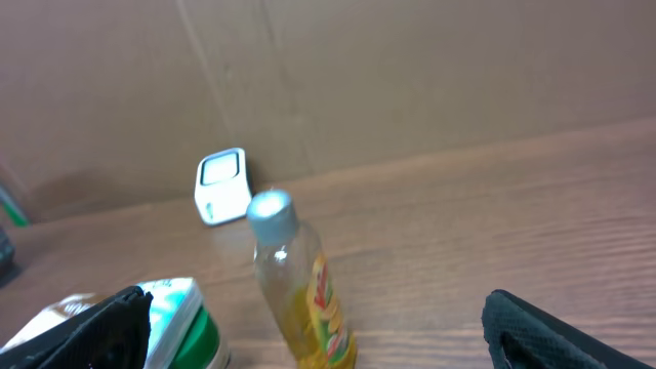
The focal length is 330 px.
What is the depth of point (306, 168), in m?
0.663
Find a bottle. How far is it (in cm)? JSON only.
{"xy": [292, 275], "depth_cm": 22.1}
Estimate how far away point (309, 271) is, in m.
0.225
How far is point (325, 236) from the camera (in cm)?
45.6
